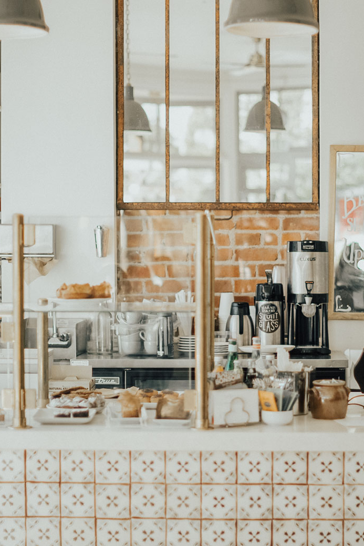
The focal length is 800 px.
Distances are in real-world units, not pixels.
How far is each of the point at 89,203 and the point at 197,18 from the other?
3.89 feet

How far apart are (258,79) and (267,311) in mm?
1351

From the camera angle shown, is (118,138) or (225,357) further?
(118,138)

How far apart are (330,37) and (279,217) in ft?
3.32

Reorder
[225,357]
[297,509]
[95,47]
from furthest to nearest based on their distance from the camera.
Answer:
[95,47]
[225,357]
[297,509]

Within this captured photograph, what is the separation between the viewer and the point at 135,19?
4446 millimetres

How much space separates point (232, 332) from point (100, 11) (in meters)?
1.90

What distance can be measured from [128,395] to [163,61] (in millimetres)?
2404

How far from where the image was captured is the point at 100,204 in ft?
14.6

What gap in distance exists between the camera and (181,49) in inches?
175

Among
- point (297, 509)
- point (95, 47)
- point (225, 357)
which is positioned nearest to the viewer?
point (297, 509)

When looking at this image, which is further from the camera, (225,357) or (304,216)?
(304,216)

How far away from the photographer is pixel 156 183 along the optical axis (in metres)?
4.52

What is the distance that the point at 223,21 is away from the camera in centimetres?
445

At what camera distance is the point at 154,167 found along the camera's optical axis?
14.8 ft

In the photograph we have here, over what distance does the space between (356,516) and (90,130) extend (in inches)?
106

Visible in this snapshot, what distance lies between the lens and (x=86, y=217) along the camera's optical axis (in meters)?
2.87

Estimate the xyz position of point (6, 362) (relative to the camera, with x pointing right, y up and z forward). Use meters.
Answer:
(-0.59, -0.30, 2.74)

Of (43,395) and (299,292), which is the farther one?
(299,292)

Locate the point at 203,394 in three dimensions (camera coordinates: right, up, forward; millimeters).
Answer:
(69, -388, 2562)

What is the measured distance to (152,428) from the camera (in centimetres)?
258

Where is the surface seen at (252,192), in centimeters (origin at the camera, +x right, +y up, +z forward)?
(40, 45, 447)

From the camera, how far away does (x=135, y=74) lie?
4.46 m
